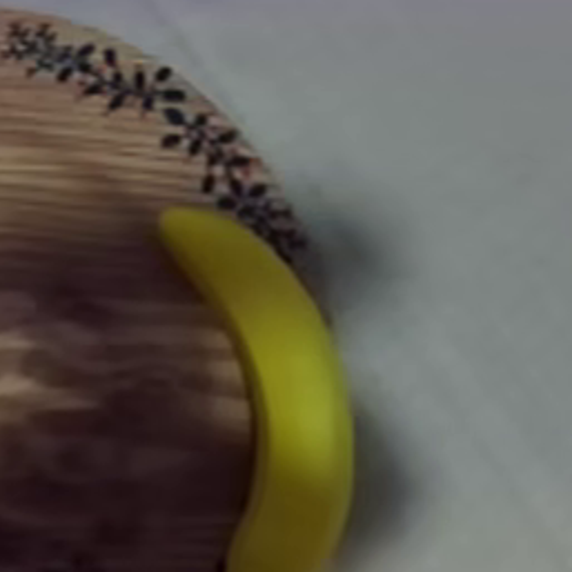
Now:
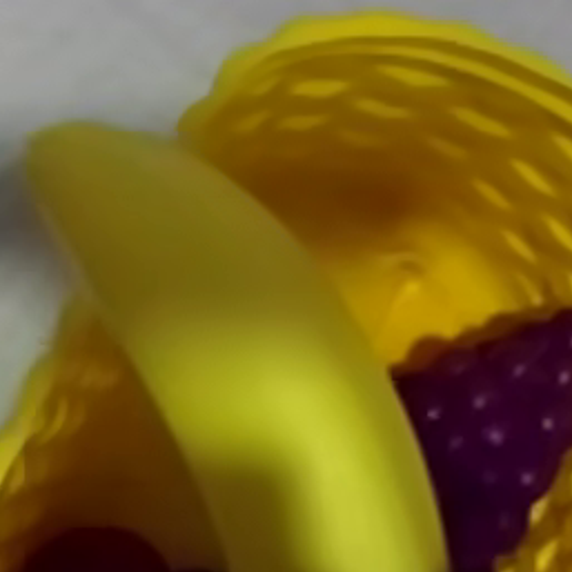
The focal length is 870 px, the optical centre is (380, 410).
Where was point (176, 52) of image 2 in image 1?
[559, 560]
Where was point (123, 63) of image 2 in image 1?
[522, 564]
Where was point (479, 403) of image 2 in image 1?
out of view
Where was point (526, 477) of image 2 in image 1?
out of view
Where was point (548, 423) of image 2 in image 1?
out of view
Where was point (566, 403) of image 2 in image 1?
out of view
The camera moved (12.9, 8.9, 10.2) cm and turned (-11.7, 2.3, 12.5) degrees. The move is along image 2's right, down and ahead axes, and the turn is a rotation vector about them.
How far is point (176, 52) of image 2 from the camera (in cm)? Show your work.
Match in image 1: (559, 560)
Lens distortion: too large to triangulate
Depth by eye ≈ 25.6 cm
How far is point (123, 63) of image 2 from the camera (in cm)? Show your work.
Match in image 1: (522, 564)
Lens distortion: too large to triangulate
Depth by eye ≈ 25.0 cm
